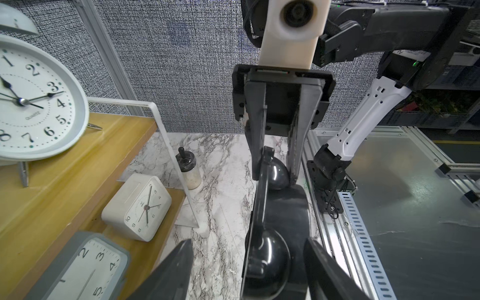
- Is the small jar located at 185,157 supposed to come closer to the camera or go farther from the camera to get to the small white square clock located at 135,210?
- closer
- What lateral direction should the gripper take to approach the small white square clock located at 135,210?
- left
- Determine whether the small white square clock located at 135,210 is down or up from the small jar located at 185,157 in the image.
- down
- In this view, are the fingertips located to the left of the small jar located at 185,157? Reply YES or NO.
- NO
